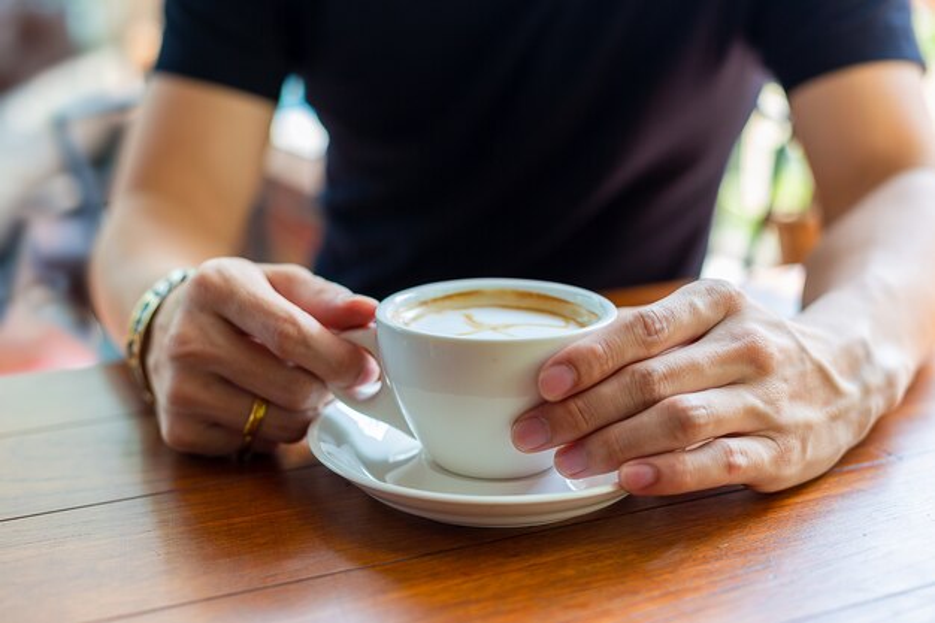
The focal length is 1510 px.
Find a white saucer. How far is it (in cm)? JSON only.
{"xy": [442, 487], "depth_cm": 61.4}
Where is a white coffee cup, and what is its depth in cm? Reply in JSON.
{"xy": [472, 365], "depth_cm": 58.6}
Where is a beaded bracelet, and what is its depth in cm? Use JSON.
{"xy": [144, 324], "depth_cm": 71.5}
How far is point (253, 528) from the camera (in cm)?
60.8
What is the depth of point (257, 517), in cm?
61.7
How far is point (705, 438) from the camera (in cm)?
60.1
